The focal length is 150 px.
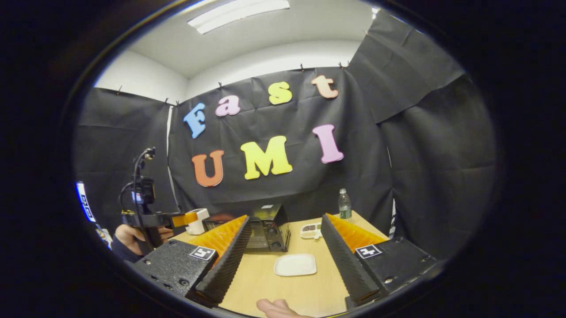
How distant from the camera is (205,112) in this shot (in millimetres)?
1077

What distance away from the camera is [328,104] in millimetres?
1003

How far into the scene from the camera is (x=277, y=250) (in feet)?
1.482

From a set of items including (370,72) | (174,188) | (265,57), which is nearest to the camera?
(370,72)

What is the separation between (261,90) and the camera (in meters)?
1.077

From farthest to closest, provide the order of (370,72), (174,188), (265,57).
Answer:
(265,57)
(174,188)
(370,72)

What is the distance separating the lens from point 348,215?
0.555 meters

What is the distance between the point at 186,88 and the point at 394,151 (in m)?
2.648

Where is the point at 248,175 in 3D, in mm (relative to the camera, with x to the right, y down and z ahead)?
(-264, 112, 1003)

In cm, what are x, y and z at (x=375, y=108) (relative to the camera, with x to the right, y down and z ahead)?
(69.8, -46.7, 84.8)

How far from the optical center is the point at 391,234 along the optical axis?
2.586 feet

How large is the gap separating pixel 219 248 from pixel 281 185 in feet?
2.908

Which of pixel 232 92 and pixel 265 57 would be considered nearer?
pixel 232 92

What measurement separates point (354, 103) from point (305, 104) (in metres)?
0.413

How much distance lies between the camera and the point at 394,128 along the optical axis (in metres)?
0.708

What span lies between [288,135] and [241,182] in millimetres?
521

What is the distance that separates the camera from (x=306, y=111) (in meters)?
1.010

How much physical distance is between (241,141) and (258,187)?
420 millimetres

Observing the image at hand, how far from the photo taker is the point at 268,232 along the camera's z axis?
44.2 cm

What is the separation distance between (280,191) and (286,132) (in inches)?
19.05

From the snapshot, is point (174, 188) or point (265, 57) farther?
point (265, 57)

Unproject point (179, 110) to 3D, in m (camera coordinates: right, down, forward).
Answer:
(-1.136, -0.625, 1.099)
